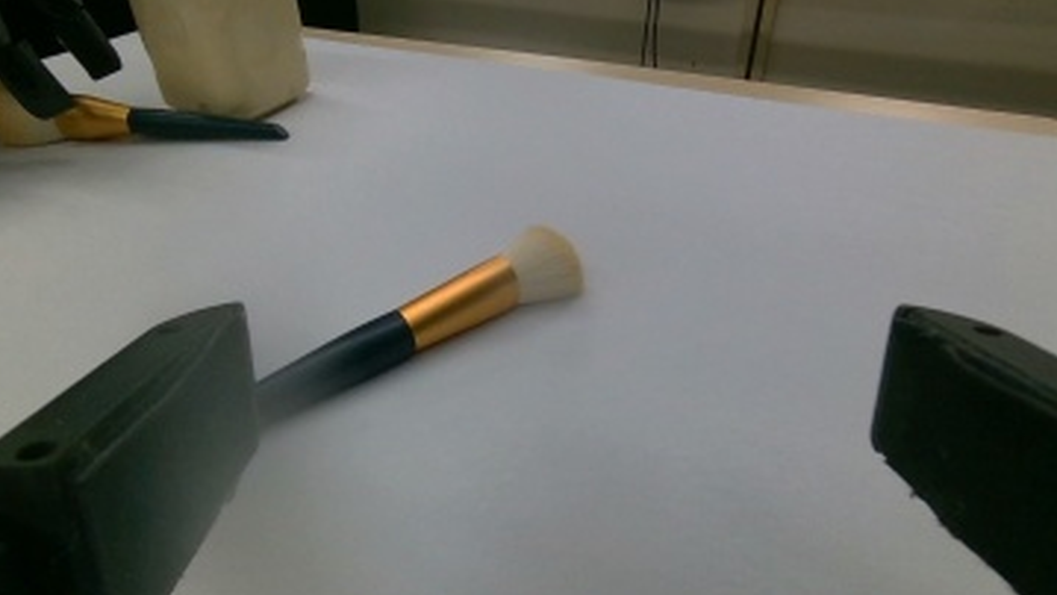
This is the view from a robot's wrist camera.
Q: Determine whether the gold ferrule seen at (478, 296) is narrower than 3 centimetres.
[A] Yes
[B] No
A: [A] Yes
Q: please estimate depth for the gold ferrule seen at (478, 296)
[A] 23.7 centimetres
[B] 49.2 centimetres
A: [A] 23.7 centimetres
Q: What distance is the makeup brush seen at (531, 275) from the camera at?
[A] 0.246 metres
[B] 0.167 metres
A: [A] 0.246 metres
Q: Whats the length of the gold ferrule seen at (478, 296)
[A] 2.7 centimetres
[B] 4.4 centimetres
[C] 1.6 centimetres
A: [B] 4.4 centimetres
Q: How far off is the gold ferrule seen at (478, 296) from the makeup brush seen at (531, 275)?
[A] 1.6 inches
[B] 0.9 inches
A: [B] 0.9 inches
